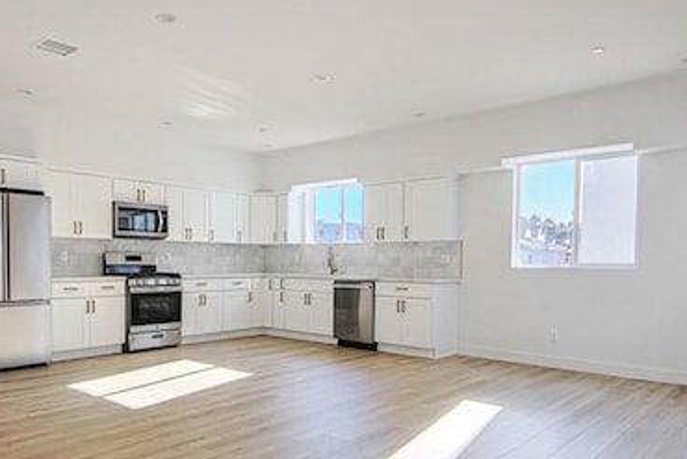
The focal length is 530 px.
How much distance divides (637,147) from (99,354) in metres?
6.24

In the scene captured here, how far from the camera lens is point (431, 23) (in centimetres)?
406

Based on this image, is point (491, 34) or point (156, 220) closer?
point (491, 34)

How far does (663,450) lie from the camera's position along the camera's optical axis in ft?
12.0

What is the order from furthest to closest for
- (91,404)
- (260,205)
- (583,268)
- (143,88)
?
(260,205) > (583,268) > (143,88) > (91,404)

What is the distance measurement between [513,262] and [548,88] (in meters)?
2.01

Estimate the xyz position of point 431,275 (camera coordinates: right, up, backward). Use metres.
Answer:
(1.11, -0.63, -7.26)

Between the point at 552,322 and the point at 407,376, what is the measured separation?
6.12 feet

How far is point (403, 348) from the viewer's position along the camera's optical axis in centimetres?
688

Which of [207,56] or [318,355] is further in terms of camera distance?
[318,355]

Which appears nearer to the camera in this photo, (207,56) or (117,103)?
(207,56)

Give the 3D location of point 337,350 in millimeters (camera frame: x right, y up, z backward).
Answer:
(-119, -1630, -7105)

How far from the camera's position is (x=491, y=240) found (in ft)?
22.4

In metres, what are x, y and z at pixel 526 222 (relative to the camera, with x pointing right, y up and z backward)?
(2.09, 0.06, -6.70)

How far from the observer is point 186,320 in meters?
7.06

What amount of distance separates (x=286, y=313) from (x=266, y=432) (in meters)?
4.41

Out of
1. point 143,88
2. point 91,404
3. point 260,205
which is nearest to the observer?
point 91,404

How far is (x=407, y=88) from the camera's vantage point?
5591 mm

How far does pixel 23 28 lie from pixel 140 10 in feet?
3.27

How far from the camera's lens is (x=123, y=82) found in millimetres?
5030

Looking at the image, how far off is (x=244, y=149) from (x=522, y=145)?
4.09 meters

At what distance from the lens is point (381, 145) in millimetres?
7527

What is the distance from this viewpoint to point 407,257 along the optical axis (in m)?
7.53
